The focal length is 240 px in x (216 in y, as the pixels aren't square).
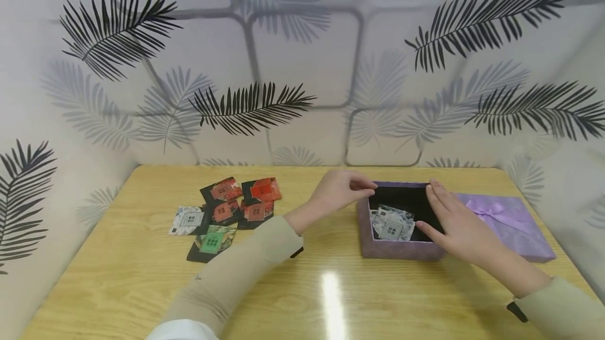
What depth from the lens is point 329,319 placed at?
0.420m

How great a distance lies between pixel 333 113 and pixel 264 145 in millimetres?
195

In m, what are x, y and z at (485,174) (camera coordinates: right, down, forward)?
(0.479, 0.011, 0.636)

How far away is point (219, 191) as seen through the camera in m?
0.609

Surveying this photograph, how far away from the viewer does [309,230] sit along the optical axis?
0.528 m

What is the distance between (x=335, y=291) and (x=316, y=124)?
383 millimetres

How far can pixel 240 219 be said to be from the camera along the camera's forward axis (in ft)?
1.833

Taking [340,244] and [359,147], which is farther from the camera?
[359,147]

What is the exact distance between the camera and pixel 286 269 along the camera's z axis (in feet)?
1.560

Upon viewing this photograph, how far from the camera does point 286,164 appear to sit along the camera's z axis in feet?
2.177

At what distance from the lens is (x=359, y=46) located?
17.06 inches

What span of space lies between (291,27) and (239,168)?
40.1cm

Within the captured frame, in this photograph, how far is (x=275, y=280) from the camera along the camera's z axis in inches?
18.15

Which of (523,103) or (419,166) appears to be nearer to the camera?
(523,103)

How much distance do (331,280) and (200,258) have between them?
0.872 ft

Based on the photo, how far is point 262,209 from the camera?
570 millimetres

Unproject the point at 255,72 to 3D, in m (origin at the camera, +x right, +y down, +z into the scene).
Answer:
(-0.089, -0.212, 0.476)

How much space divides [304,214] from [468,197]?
0.395 metres

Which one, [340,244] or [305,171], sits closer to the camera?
[340,244]

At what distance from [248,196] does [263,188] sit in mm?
43

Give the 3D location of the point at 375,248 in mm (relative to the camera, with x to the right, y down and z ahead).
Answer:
(138, 162, 455)
